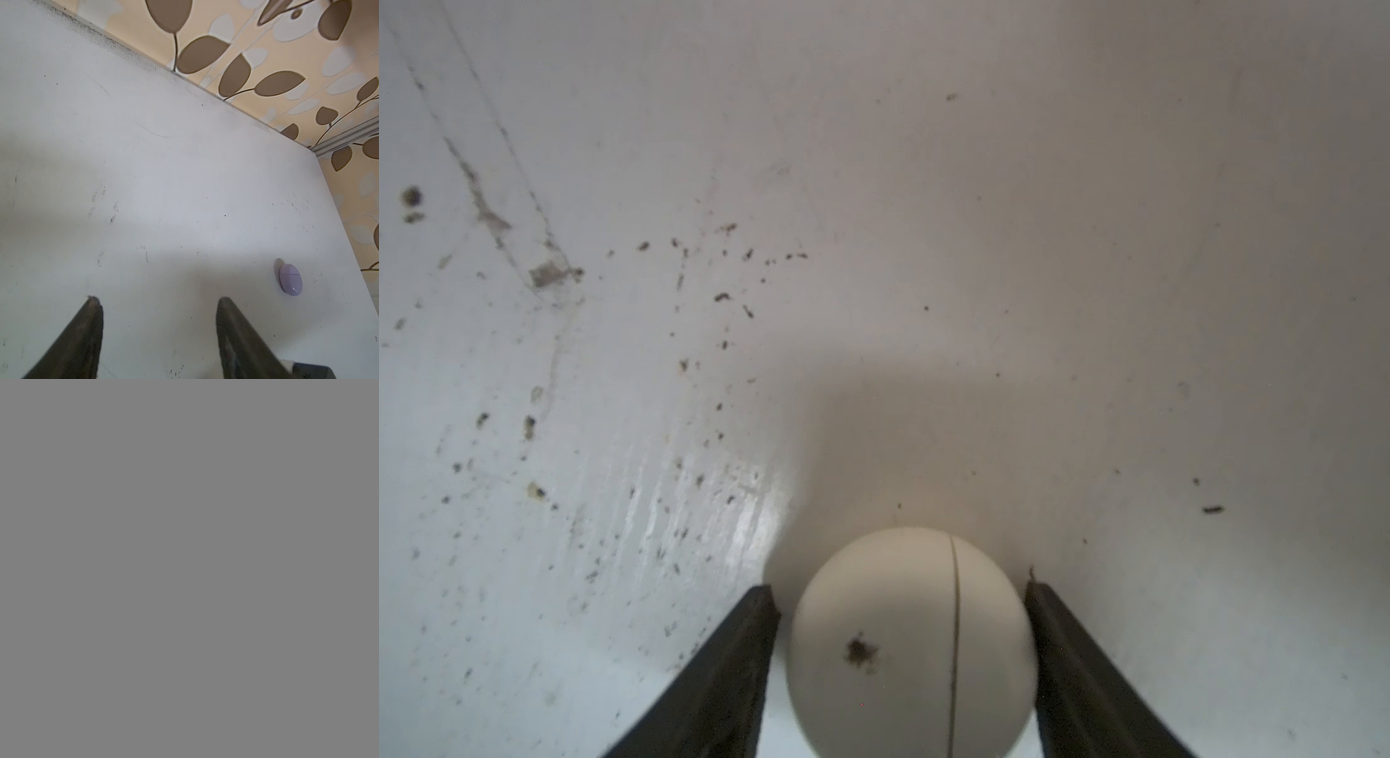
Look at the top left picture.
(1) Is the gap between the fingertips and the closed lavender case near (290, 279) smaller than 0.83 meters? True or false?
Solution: True.
